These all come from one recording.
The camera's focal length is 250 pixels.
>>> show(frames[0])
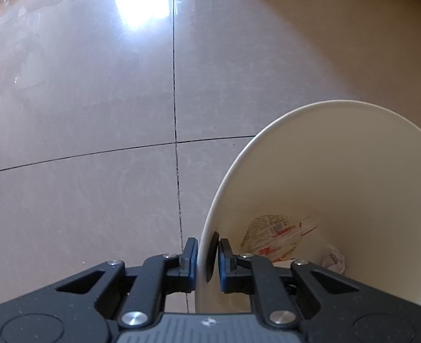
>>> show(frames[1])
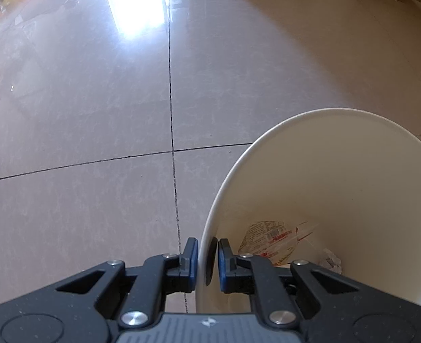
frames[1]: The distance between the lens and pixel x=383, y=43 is 65 centimetres.
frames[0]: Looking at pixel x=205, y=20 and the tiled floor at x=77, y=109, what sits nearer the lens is the tiled floor at x=77, y=109.
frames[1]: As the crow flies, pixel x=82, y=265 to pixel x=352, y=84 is 74 centimetres.
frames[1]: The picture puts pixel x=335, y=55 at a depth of 60 centimetres.
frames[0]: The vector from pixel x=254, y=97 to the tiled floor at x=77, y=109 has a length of 40 centimetres.
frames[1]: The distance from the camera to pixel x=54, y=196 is 44 centimetres.
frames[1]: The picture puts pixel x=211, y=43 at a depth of 60 centimetres.
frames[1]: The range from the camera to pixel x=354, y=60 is 60 centimetres.
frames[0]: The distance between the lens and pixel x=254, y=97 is 51 centimetres.
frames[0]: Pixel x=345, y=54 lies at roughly 57 centimetres from the camera.
